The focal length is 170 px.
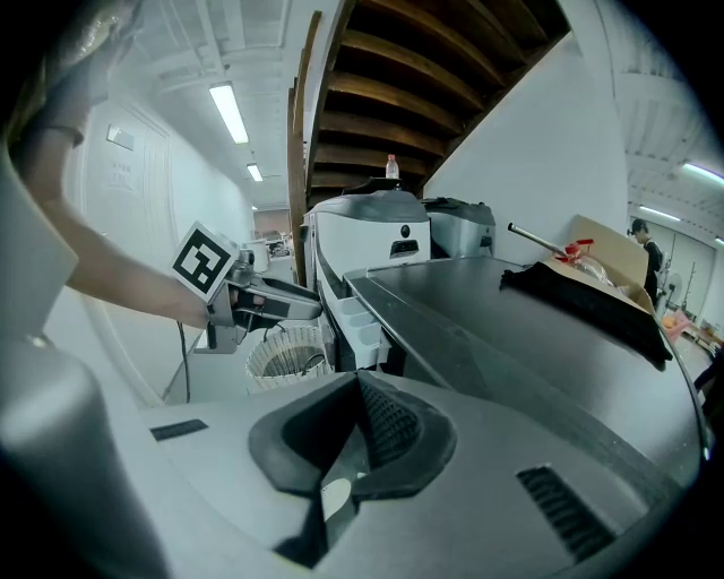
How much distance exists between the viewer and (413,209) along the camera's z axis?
0.668m

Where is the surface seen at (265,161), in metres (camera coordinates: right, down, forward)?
(-2.041, -2.682, 2.861)

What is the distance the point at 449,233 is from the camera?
99.1 cm

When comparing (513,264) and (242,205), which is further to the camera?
(242,205)

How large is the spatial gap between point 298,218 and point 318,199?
0.305m

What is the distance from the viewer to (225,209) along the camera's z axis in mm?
2686

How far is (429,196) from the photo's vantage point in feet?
5.314

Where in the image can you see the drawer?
(359, 329)

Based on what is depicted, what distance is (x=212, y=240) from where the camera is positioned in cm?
14.2

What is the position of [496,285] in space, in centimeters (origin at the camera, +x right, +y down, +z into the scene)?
(25.6, -0.3, 27.6)

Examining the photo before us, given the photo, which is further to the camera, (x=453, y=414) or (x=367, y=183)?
(x=367, y=183)

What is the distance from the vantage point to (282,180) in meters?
3.718

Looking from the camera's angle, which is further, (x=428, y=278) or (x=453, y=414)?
(x=428, y=278)

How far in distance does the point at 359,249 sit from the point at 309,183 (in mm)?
1139

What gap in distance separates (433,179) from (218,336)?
199.9 centimetres

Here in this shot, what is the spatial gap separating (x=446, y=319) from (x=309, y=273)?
917 mm

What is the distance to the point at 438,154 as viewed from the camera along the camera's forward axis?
48.95 inches

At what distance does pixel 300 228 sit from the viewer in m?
0.913
